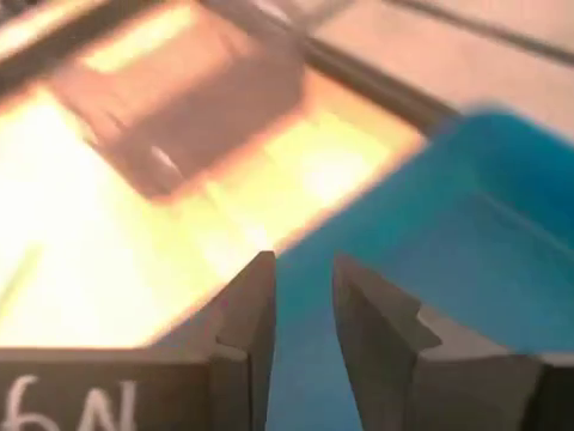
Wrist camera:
- the blue bin at x=482, y=240 left or right of hand: right
- the blue bin at x=482, y=240 z distance from camera: 9.9 inches
